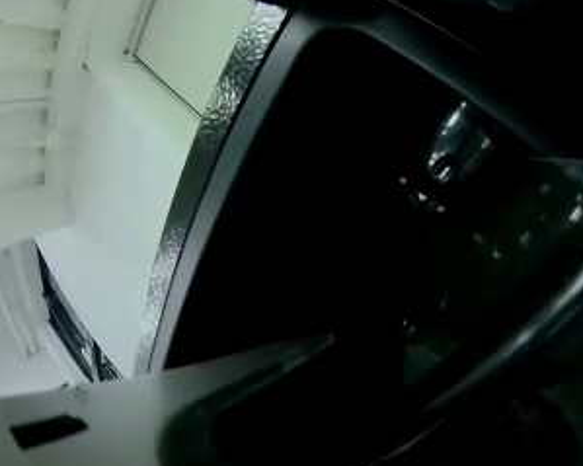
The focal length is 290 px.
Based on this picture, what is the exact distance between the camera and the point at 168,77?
1.297m

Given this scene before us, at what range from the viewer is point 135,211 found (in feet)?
4.693

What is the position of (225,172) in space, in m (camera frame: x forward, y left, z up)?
(0.132, 0.030, 0.026)

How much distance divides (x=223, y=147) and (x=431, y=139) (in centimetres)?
9.1

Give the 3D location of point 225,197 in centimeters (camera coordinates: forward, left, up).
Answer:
(13.8, 3.1, 1.6)

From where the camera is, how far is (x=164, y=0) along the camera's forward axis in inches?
46.76

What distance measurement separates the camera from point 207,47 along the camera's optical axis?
111.9cm

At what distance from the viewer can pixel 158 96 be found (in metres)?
1.262

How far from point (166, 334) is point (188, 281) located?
6.3 cm

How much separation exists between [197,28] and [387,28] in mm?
1392

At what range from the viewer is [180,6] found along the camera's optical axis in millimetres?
1143

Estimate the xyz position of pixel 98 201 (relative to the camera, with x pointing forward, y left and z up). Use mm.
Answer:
(1651, 1128, 148)

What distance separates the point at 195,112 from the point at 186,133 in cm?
17.7

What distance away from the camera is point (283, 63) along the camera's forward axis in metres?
0.102

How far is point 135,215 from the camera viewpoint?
144.1cm

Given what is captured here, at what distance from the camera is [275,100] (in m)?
0.110
